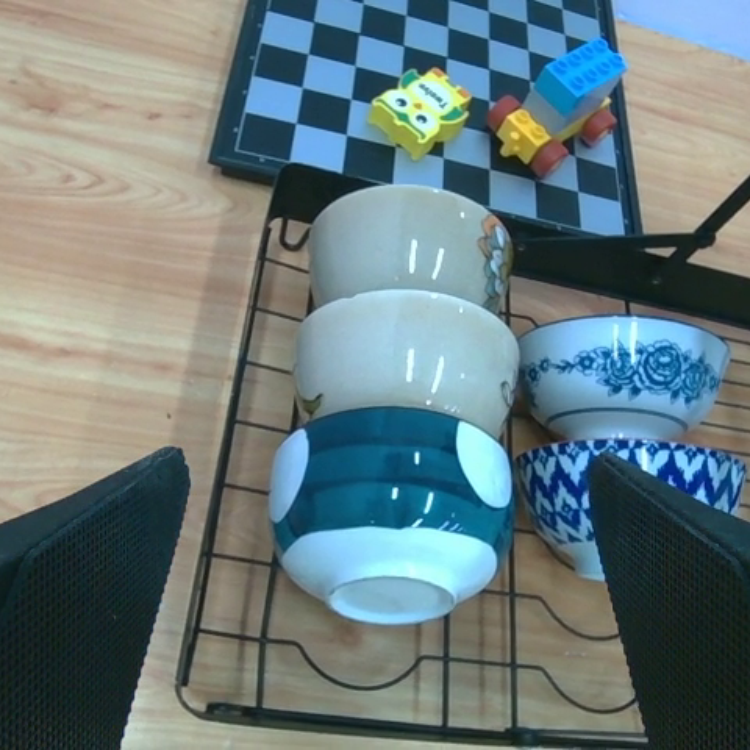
How far is it from the fingertips to the yellow toy block at [417, 110]? Tell me briefly. -> 15.2 inches away.
With 1 inch more along my pointing direction, would I still be short of the blue-banded bowl at [391, 483]? Return a boolean. -> True
